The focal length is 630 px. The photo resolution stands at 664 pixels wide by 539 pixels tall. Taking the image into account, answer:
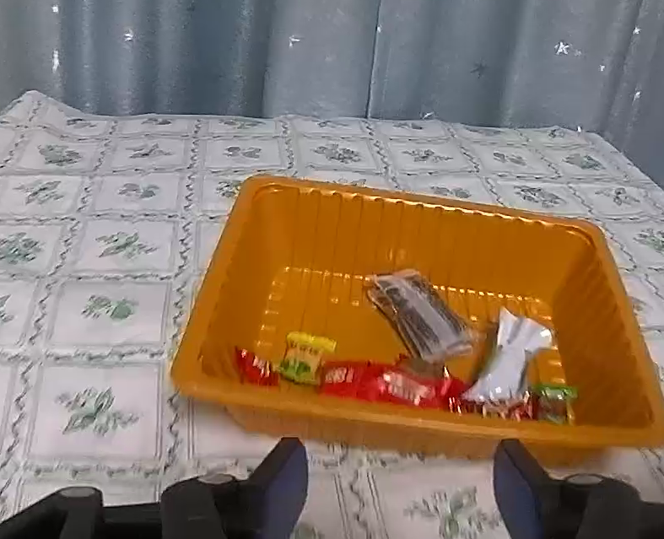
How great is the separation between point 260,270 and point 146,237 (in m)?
0.126

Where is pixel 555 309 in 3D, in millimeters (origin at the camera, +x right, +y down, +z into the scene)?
(172, 31, 465)

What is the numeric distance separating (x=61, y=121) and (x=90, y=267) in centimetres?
28.9

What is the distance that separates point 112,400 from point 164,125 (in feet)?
1.366

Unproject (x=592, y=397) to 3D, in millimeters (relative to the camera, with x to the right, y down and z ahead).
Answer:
(168, 83, 379)

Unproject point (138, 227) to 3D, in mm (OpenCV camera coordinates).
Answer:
(-166, -37, 522)

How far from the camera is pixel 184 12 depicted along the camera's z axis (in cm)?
72.1

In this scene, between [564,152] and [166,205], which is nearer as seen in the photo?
[166,205]

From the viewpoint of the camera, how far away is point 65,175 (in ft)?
1.896

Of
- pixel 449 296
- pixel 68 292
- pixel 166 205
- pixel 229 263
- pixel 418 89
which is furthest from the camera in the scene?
pixel 418 89

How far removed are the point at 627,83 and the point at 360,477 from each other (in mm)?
794

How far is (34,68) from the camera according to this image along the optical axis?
689 mm

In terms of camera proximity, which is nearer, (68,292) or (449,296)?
(68,292)

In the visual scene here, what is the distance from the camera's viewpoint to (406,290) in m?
0.438

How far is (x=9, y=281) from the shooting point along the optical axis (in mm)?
443

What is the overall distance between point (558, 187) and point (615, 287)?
279 mm

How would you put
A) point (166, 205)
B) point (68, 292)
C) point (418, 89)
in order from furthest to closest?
point (418, 89)
point (166, 205)
point (68, 292)

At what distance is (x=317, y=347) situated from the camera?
1.343ft

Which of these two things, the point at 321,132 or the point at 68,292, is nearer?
the point at 68,292

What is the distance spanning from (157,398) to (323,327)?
12.8cm

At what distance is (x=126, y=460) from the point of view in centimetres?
33.7

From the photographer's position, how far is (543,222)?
455 millimetres

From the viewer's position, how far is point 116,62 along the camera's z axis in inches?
28.44
